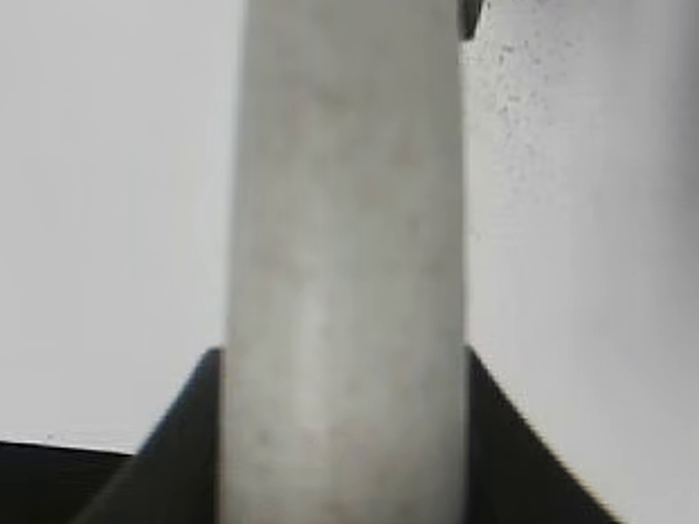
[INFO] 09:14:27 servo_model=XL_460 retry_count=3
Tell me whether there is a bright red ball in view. No, there isn't.
Which is further into the scene, point 565,133 or point 151,392? Use a full sentence. Of the two, point 565,133 and point 151,392, the farther is point 151,392.
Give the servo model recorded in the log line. XL_460
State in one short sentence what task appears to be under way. The task isn't clear, but a pale grey object is right in front of the camera, perhaps being held.
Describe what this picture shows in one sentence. A blurry, pale grey upright bar-like object fills the middle of the view, with dark angled shapes on either side near the bottom and a whitish surface with small dark specks behind it.
Could you check if the spot near 345,156 is closer to the camera than 100 mm? yes
What's the distance between point 270,507 and the spot near 345,156? Use a full sentence. The distance separating point 270,507 and the spot near 345,156 is roughly 26 mm.
Please report the distance between the lens and point 448,450. Use a full sentence. Seen from the camera, point 448,450 lies at a depth of 85 mm.
